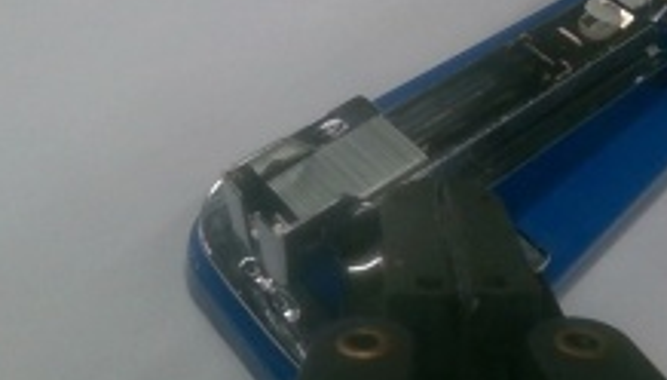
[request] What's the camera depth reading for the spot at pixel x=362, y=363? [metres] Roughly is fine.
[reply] 0.07 m
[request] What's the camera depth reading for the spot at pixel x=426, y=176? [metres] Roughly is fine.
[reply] 0.09 m
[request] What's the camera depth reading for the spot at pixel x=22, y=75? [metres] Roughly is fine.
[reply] 0.17 m
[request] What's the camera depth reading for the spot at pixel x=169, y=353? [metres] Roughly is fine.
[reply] 0.12 m
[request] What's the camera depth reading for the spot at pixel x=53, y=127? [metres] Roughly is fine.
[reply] 0.16 m
